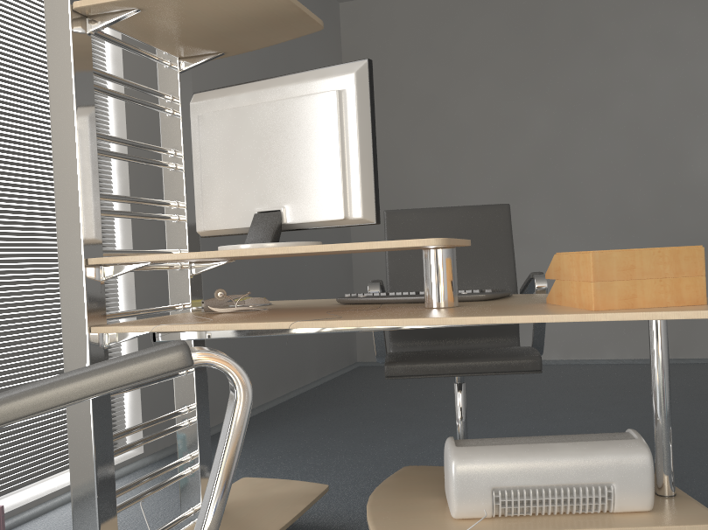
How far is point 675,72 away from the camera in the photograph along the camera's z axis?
5.61m

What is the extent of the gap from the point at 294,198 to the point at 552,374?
400 centimetres

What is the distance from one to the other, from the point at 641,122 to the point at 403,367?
407 centimetres

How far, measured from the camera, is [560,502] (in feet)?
5.43

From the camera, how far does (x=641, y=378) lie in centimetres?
504

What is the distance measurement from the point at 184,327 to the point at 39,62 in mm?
1853

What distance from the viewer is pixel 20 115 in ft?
9.64

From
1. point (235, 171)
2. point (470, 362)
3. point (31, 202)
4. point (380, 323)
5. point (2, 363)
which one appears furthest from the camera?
point (31, 202)

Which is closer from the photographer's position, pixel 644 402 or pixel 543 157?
pixel 644 402

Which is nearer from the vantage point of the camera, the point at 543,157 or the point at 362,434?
the point at 362,434

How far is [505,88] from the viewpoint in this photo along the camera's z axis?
5991 millimetres

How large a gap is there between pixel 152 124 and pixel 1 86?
2.89 ft

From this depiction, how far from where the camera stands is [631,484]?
1.63 metres

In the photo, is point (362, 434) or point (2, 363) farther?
point (362, 434)

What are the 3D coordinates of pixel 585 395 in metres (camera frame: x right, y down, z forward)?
(1.36, 0.77, 4.54)

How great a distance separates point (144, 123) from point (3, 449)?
157cm

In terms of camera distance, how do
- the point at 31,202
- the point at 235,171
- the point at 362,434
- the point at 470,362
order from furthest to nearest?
the point at 362,434
the point at 31,202
the point at 470,362
the point at 235,171

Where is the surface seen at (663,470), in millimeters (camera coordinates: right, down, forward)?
(703, 466, 1747)

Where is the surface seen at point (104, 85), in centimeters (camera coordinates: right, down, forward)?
(-110, -79, 344)

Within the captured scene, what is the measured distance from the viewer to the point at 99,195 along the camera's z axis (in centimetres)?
186

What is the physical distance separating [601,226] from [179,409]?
4.34 metres

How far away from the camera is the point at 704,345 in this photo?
5.58 m

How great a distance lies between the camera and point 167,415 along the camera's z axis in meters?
2.14
